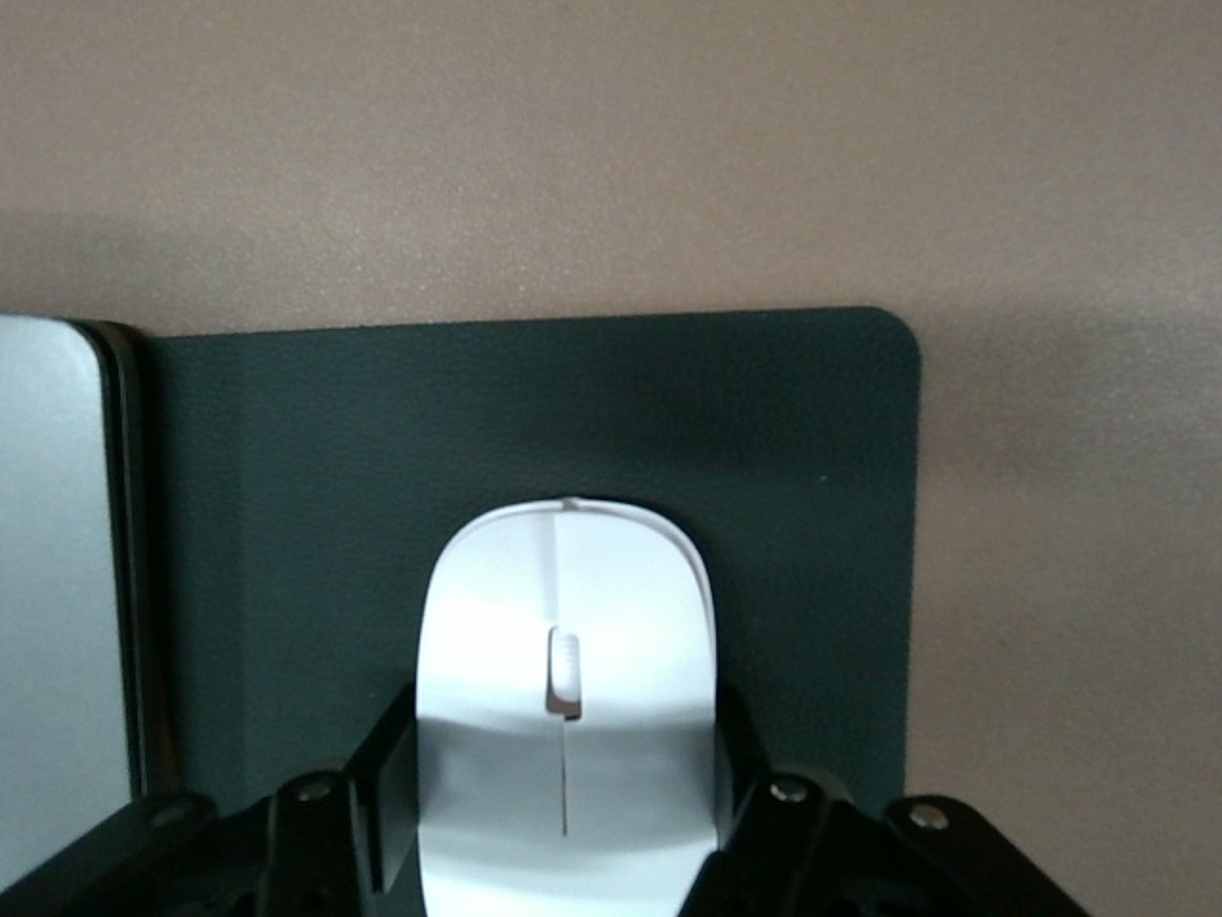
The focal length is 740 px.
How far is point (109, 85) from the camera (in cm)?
14.1
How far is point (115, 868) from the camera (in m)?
0.094
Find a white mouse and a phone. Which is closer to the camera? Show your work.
White mouse: pixel (566, 669), depth ≈ 13.0 cm
Phone: pixel (83, 698), depth ≈ 15.2 cm
Comparison: 13.0 < 15.2
Closer to the camera: white mouse
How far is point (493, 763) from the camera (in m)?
0.132
